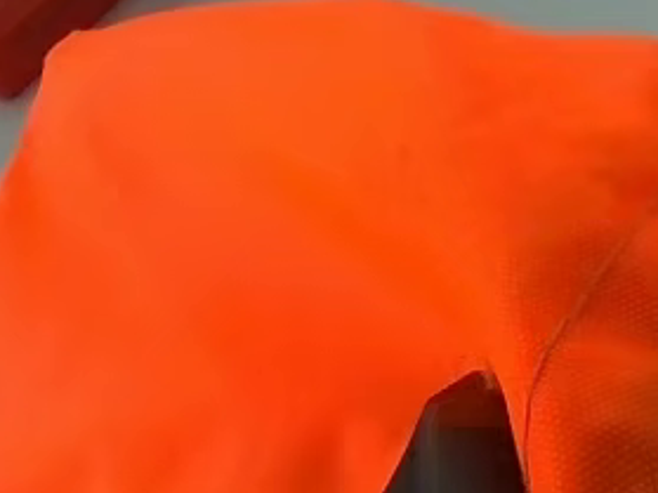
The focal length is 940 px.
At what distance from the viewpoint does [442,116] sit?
123 millimetres

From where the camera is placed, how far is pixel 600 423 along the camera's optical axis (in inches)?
2.64

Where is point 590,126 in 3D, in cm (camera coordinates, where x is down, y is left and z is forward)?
(-1.4, -3.1, 11.1)

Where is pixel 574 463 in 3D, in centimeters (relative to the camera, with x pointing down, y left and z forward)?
(1.6, -1.8, 6.5)

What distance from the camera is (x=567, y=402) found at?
0.227 ft

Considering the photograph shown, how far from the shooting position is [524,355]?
7.6cm

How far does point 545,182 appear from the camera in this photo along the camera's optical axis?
10.2 cm

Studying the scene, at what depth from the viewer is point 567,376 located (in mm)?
72

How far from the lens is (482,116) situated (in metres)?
0.120

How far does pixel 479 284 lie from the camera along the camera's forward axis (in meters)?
0.093

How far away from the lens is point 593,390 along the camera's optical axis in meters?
0.070

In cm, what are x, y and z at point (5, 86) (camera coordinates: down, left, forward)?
(-5.3, 10.7, 32.8)

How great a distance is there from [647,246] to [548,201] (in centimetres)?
1.4
